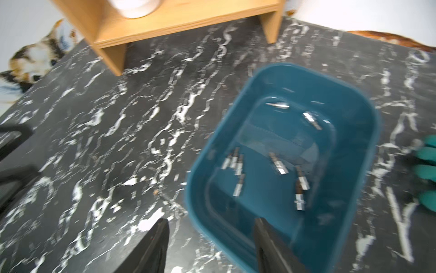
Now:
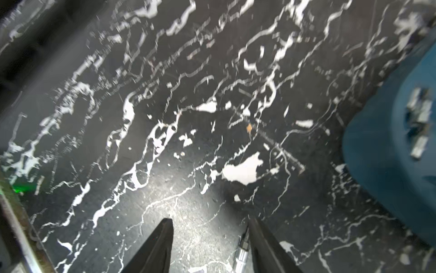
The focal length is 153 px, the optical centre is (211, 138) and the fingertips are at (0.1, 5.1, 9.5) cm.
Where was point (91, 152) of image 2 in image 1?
[47, 230]
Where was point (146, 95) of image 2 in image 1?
[90, 179]
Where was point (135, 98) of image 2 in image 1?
[82, 183]
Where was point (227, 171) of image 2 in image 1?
[141, 225]
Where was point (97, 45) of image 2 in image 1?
[57, 149]
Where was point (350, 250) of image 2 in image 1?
[213, 262]
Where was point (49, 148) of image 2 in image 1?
[12, 234]
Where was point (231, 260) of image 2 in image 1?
out of view
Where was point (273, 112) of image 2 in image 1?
[169, 179]
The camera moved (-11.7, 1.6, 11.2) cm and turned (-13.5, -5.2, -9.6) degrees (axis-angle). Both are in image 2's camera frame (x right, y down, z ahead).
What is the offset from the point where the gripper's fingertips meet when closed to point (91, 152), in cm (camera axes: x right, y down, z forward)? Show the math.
Same point in image 1: (47, 230)
Lens distortion: small, but non-square pixels can throw off triangulation
Estimated depth ≈ 18.7 cm
Right of the camera = (x - centre x) × depth / focal length = (91 - 211) × 18.7 / 153 = -14.7 cm
Down from the camera = (y - centre y) × depth / focal length = (152 - 138) × 18.7 / 153 = 1.7 cm
From the fingertips = (right, down, depth) - fingertips = (-14.7, 1.7, 18.7) - (0.1, 5.1, 9.5) = (-14.8, -3.4, 9.2) cm
If I closed now, would that point be between the fingertips? no
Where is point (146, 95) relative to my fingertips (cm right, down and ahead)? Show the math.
Same point in image 1: (90, 179)
Lens distortion: small
Corrected for the turn = (90, 179) rotated by (13.5, 5.2, 9.6) degrees = (111, 123)
Shift in x = 111 - 146 = -35 px
Pixels from centre = 111 - 211 = -100 px
Depth = (focal length × move right - pixels from centre × move ahead) / shift = (153 × (-11.7) - (-100) × 11.2) / (-35) = (-1790.1 - (-1120)) / (-35) = -670.1 / (-35) = 19.1 cm
Right of the camera ≈ -8.2 cm
Down from the camera ≈ -5.0 cm
From the fingertips = (right, down, depth) - fingertips = (-8.2, -5.0, 19.1) - (0.1, 5.1, 9.5) = (-8.3, -10.1, 9.6) cm
If I closed now, would that point be between the fingertips? no
